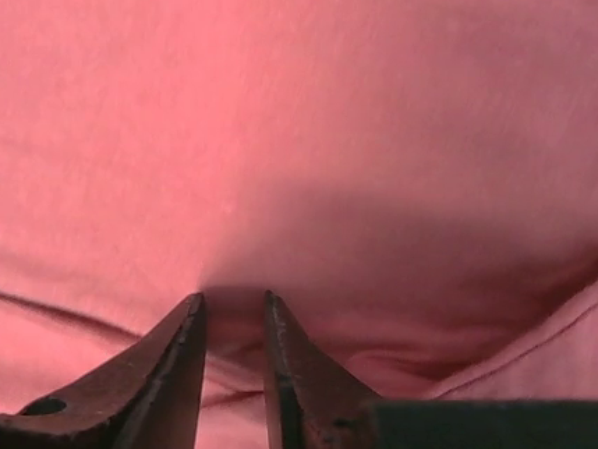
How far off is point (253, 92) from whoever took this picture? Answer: 132mm
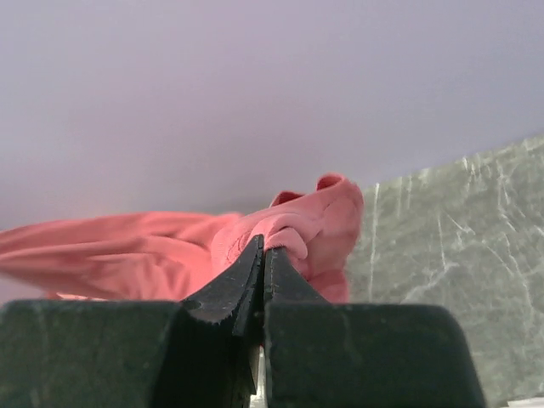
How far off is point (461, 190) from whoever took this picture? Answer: 589mm
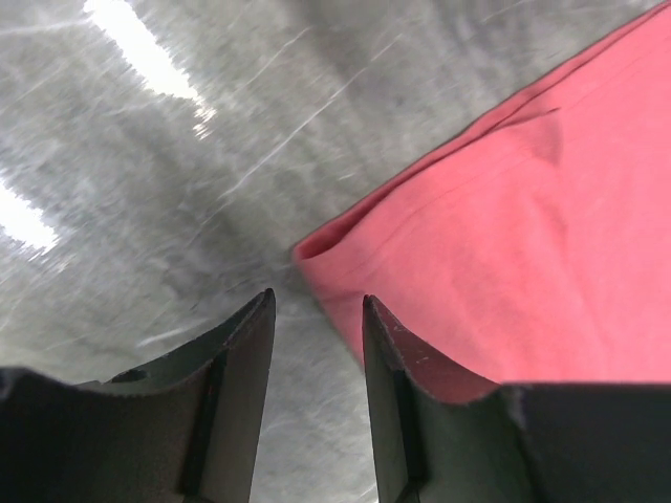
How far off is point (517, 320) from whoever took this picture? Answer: 217mm
